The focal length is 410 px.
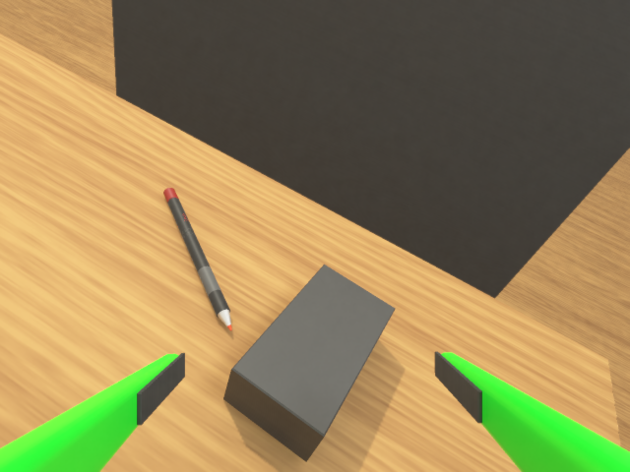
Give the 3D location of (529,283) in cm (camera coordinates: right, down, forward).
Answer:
(86.8, 19.4, 165.3)

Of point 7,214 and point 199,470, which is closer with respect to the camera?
point 199,470

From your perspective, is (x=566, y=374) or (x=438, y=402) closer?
(x=438, y=402)

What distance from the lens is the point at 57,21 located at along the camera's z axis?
2234mm

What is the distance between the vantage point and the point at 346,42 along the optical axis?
0.650 metres

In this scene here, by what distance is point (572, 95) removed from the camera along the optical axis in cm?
55.6

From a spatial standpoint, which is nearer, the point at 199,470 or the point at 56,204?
the point at 199,470

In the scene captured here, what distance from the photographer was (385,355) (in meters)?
0.287

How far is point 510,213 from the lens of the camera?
26.66 inches

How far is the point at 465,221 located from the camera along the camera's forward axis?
2.361ft

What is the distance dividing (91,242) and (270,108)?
0.548m

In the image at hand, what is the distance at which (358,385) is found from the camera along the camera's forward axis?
10.40 inches

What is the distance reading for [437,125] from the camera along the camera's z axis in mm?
655

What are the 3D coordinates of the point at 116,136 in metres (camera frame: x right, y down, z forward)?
(-0.189, -0.095, 0.388)

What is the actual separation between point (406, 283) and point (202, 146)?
0.798 feet

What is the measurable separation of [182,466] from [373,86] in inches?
23.98

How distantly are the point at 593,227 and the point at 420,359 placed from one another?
235.4cm
